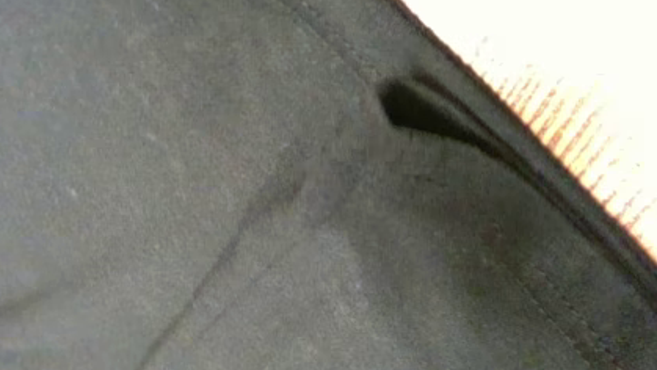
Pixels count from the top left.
Quick check: how far is pixel (598, 245) from pixel (129, 132)? Report lengths in centimetres. Roughly is fine.
about 14 centimeters

From where this photo was taken, how far away is pixel (474, 267)? Report lengths in centimetres. Roughly is fine.
about 13 centimeters

Hey, which is nearer the camera, pixel (350, 250) or pixel (598, 245)?
pixel (598, 245)

